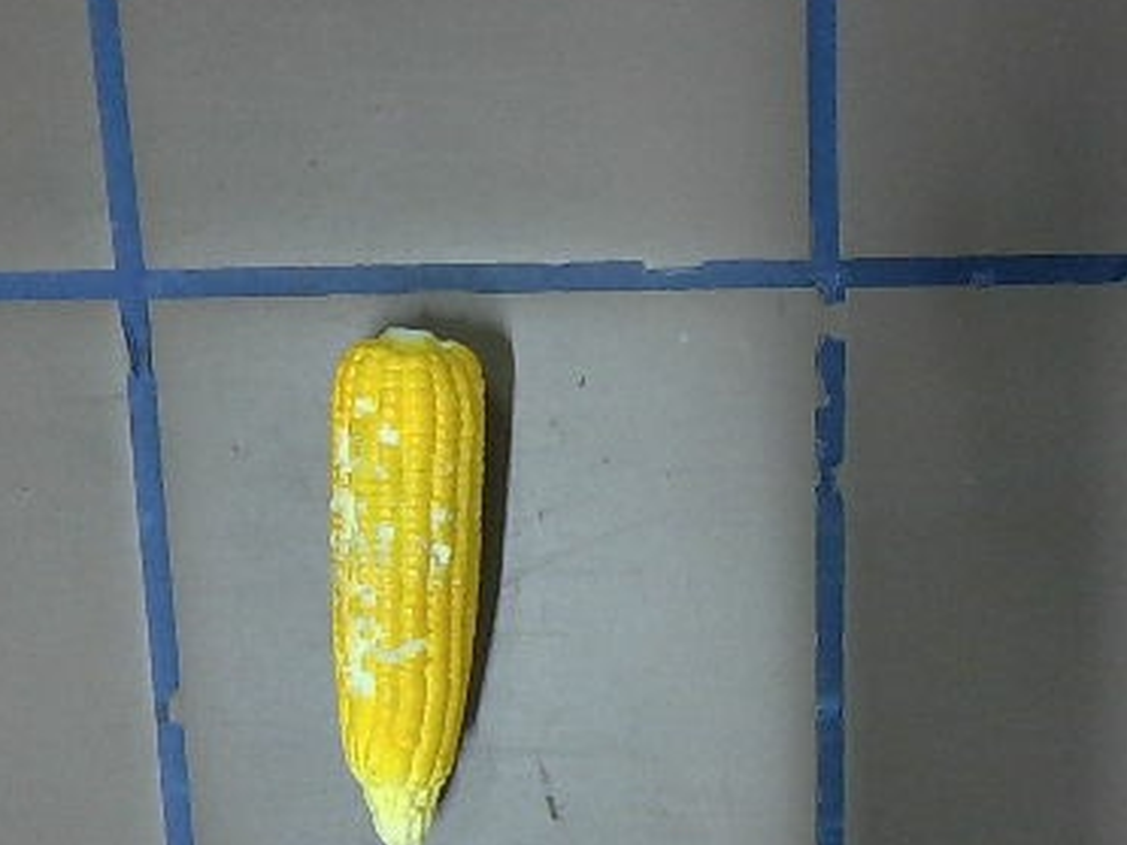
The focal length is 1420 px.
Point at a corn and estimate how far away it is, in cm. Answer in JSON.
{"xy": [407, 395], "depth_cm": 44.3}
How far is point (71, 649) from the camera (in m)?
0.501
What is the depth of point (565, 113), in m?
0.462
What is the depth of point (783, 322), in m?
0.476
